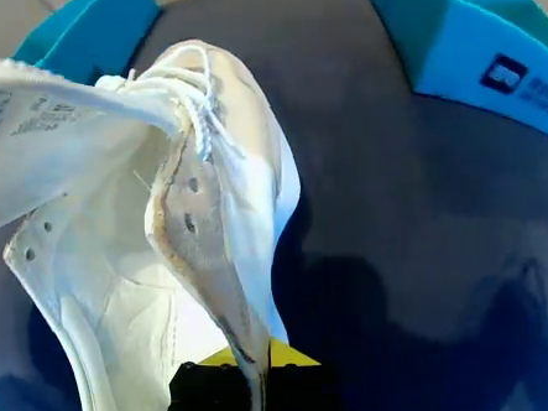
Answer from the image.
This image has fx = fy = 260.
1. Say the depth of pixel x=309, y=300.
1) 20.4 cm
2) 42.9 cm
1
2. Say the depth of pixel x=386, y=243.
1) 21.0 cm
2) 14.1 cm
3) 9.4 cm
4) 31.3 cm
1
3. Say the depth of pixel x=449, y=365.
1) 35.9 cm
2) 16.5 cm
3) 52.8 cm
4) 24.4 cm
2
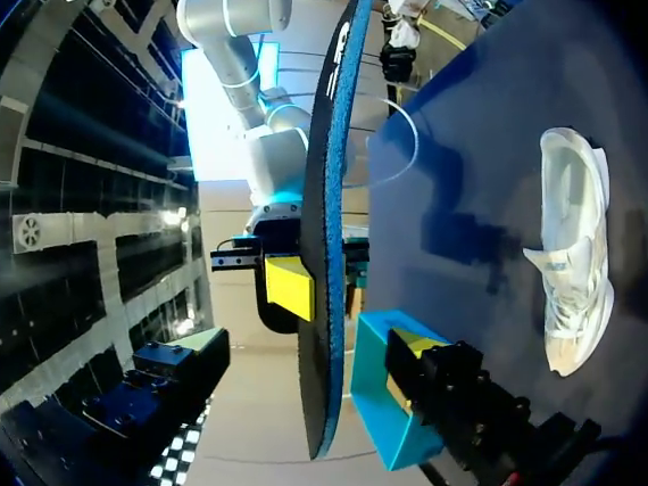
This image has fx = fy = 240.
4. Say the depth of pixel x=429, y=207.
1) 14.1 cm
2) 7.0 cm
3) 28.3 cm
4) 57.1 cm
4
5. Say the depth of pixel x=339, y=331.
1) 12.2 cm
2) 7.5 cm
2
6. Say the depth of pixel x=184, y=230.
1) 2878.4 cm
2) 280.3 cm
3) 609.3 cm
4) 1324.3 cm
3
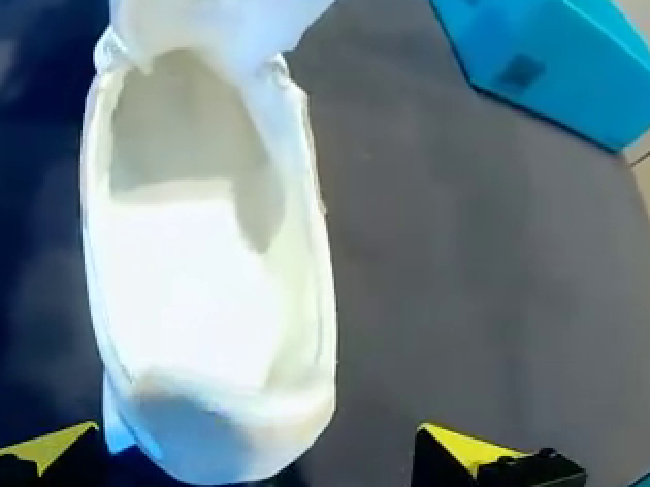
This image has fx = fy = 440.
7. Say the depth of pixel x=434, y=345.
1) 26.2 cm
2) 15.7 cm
1
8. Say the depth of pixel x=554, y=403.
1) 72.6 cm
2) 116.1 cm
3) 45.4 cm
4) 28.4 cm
4
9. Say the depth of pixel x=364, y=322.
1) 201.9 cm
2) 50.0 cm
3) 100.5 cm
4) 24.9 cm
4
